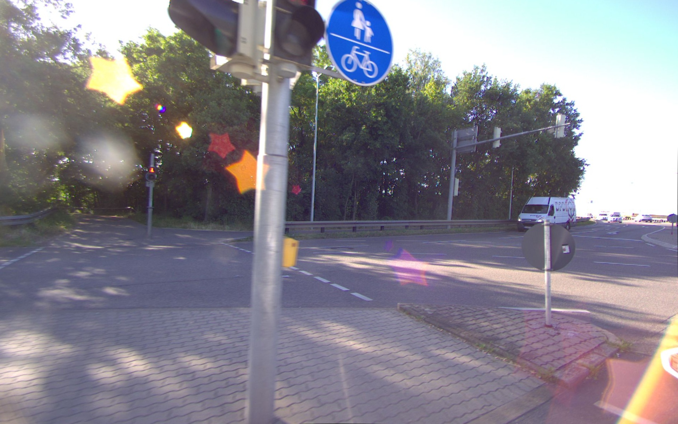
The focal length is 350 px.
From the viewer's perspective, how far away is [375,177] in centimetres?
2360

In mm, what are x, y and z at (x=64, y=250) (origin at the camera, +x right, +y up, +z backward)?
(-7693, -963, -9647)

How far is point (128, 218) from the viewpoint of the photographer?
70.1ft

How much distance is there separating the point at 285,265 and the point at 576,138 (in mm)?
38111

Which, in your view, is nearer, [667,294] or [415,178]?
[667,294]

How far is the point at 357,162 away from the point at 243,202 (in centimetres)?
702

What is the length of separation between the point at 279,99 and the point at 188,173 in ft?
62.8

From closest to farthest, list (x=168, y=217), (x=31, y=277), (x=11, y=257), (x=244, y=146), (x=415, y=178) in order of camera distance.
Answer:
(x=31, y=277), (x=11, y=257), (x=244, y=146), (x=168, y=217), (x=415, y=178)

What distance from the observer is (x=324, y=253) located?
34.0 ft

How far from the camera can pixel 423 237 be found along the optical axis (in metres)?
16.8

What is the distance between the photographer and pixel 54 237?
12727 mm

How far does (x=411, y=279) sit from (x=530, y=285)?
7.71 ft

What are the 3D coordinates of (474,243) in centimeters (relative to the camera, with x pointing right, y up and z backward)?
(553, -115, -1450)

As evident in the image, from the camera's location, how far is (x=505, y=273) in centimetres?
803

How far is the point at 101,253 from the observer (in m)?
9.27

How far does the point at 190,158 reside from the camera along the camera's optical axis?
1719 centimetres

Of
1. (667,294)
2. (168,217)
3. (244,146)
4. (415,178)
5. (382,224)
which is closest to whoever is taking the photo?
(667,294)

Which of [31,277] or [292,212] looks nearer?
[31,277]

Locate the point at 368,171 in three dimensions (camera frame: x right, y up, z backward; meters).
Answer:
(1.67, 2.59, -21.77)

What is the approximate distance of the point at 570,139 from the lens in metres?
33.1

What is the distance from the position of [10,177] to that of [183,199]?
790 centimetres

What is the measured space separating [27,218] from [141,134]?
788cm

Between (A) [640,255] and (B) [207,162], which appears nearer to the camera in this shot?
(A) [640,255]
